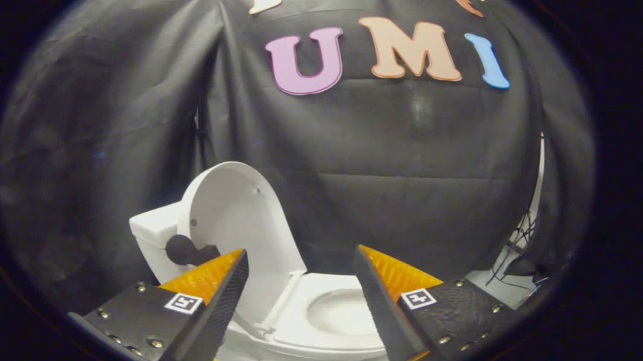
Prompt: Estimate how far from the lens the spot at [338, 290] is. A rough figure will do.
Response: Measured from the camera, the spot at [338, 290] is 49 centimeters away.

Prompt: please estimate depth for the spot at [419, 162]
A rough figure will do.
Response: The depth of the spot at [419, 162] is 66 centimeters.

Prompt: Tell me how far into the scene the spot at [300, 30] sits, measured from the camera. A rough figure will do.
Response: In this image, the depth of the spot at [300, 30] is roughly 65 centimeters.

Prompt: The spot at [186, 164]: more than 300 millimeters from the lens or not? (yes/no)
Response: Yes

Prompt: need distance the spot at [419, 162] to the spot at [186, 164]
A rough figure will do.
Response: A string stretched from the spot at [419, 162] to the spot at [186, 164] would measure 83 centimeters.

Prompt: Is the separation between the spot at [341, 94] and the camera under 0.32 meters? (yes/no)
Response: No

